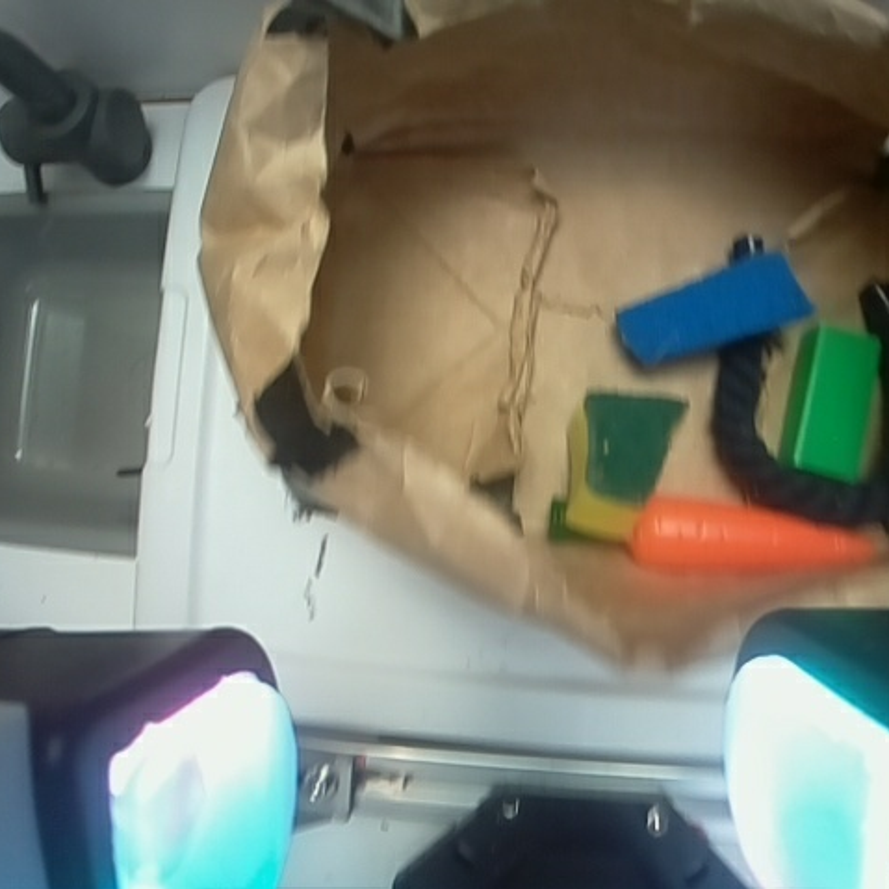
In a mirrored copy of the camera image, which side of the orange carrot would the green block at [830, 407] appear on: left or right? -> Left.
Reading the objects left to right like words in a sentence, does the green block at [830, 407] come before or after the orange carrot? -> After.
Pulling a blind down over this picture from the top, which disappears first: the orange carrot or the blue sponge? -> The blue sponge.
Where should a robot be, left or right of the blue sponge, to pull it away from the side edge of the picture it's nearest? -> Left.
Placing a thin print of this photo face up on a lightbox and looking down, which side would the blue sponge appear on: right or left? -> Right.
